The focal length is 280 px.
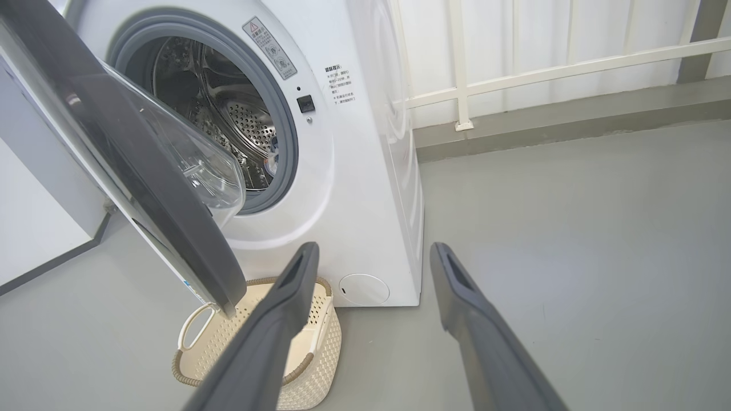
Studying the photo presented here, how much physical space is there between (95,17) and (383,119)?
0.422 meters

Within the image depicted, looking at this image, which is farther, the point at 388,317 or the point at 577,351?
the point at 388,317

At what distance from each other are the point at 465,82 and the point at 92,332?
1487mm

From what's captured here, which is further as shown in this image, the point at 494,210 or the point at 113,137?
the point at 494,210

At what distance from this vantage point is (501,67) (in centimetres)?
101.5

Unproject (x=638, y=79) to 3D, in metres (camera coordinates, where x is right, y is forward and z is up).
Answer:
(1.020, 1.016, 0.477)

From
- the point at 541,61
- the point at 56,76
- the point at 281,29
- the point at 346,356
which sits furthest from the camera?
the point at 541,61

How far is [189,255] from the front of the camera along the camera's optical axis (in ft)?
0.762

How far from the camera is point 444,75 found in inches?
40.61

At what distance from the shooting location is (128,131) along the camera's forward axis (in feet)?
0.588

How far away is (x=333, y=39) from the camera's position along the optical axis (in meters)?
0.328

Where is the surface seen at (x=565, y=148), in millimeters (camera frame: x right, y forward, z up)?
(733, 1033, 213)

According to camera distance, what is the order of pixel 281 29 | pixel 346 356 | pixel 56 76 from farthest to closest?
pixel 346 356
pixel 281 29
pixel 56 76

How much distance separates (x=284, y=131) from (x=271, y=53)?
4.10 inches

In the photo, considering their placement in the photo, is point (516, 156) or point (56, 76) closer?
point (56, 76)

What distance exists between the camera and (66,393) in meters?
0.648

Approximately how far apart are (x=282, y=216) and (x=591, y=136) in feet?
3.814

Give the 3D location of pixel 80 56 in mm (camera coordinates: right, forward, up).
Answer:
(-180, 166, 94)

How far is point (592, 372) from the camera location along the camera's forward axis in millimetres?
413

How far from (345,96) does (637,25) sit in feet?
3.901

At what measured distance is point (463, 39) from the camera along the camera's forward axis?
0.957m

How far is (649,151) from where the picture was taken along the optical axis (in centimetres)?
87.1

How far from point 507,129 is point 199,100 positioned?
1.049 m
